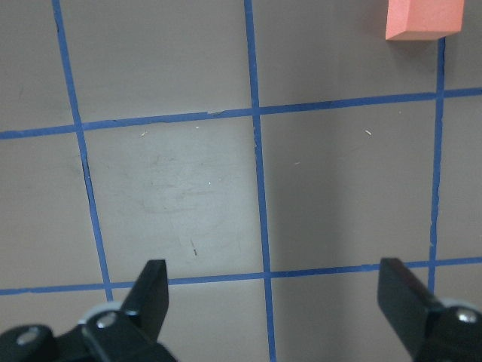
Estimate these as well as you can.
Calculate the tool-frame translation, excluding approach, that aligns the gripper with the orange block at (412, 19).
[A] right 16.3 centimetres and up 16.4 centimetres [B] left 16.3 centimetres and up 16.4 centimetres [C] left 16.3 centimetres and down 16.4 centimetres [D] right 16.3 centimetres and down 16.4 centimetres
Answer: A
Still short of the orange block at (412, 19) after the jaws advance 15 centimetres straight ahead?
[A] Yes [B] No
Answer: A
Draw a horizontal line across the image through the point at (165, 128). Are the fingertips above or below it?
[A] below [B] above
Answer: A
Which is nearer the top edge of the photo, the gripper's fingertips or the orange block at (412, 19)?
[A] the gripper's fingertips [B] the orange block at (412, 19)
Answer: B
